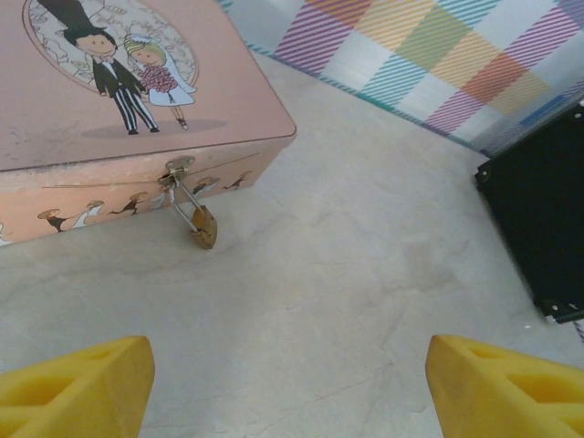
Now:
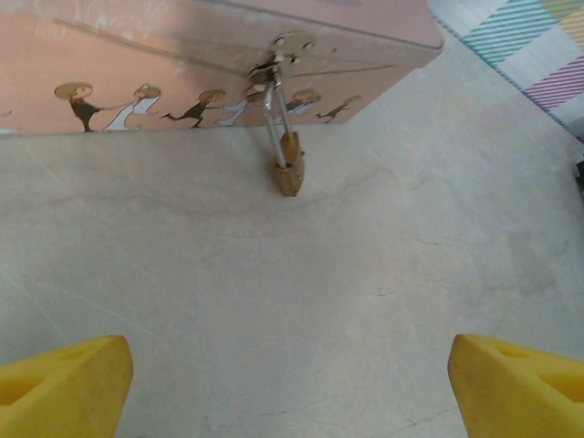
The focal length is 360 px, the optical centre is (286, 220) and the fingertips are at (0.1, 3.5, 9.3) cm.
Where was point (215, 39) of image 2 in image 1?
[128, 172]
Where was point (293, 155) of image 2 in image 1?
[203, 222]
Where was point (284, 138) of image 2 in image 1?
[196, 211]
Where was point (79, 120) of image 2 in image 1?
[54, 227]
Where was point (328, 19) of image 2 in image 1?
[200, 143]
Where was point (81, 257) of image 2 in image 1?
[64, 312]
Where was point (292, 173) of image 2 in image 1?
[204, 234]
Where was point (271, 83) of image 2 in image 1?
[173, 184]
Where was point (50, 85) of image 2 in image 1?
[35, 214]
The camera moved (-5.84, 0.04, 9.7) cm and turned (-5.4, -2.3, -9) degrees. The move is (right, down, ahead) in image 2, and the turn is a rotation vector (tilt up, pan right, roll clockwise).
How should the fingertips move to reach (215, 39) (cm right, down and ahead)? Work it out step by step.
Same point in image 1: (128, 172)
Lens distortion: small
Corrected for the turn = (128, 172) rotated by (5.4, 2.3, 9) degrees = (154, 115)
Parallax in y = 115 - 39 = 76 px
Pixels from centre = 115 - 220 = -105 px
Depth = (focal length × move down - pixels from centre × move ahead) / parallax = (360 × 0.04 - (-105) × 9.7) / 76 = (14.4 - (-1018.5)) / 76 = 1032.9 / 76 = 13.6 cm
Right of the camera = (x - centre x) × depth / focal length = (215 - 286) × 13.6 / 360 = -2.7 cm
Down from the camera = (y - centre y) × depth / focal length = (39 - 220) × 13.6 / 360 = -6.8 cm
From the fingertips = (right, down, depth) - fingertips = (-2.7, -6.8, 13.6) - (0.1, 3.5, 9.3) = (-2.8, -10.3, 4.3) cm
Between the fingers? no
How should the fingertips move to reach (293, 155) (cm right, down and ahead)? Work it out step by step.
Same point in image 1: (203, 222)
Lens distortion: small
Corrected for the turn = (203, 222) rotated by (5.4, 2.3, 9) degrees = (221, 176)
Parallax in x = 221 - 293 = -72 px
Pixels from centre = 221 - 286 = -65 px
Depth = (focal length × move right - pixels from centre × move ahead) / parallax = (360 × (-5.84) - (-65) × 9.7) / (-72) = (-2102.4 - (-630.5)) / (-72) = -1471.9 / (-72) = 20.4 cm
Right of the camera = (x - centre x) × depth / focal length = (293 - 286) × 20.4 / 360 = 0.4 cm
Down from the camera = (y - centre y) × depth / focal length = (155 - 220) × 20.4 / 360 = -3.7 cm
From the fingertips = (right, down, depth) - fingertips = (0.4, -3.7, 20.4) - (0.1, 3.5, 9.3) = (0.3, -7.2, 11.1) cm
Between the fingers? no
